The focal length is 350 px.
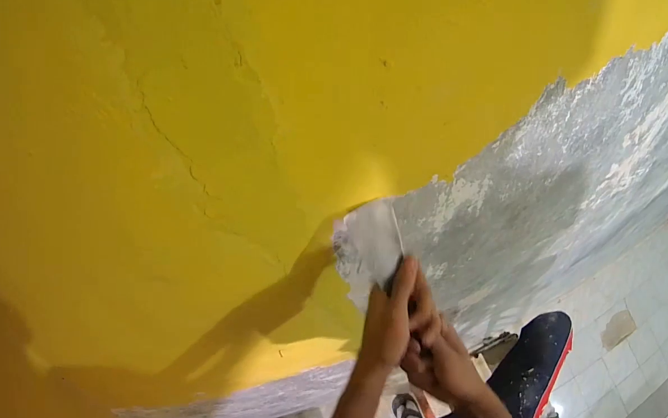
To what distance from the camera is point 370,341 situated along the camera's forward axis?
12.84 inches

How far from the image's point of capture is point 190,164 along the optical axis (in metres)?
0.216

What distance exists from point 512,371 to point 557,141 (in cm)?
50.2

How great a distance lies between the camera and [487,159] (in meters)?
0.327

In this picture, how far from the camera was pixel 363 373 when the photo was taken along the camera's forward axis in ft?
1.064

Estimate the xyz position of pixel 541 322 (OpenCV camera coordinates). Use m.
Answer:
(0.466, 0.259, 0.651)

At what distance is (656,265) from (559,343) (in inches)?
106.43

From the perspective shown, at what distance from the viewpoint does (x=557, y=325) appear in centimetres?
61.5

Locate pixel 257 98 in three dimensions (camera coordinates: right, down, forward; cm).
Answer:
(-4.6, -6.4, 19.2)

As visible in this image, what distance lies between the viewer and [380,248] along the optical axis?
0.322 m

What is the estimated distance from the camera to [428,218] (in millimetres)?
386

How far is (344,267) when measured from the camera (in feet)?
1.389

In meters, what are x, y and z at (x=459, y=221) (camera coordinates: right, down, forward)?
(0.161, 0.016, 0.424)

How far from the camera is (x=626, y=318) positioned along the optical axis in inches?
76.77
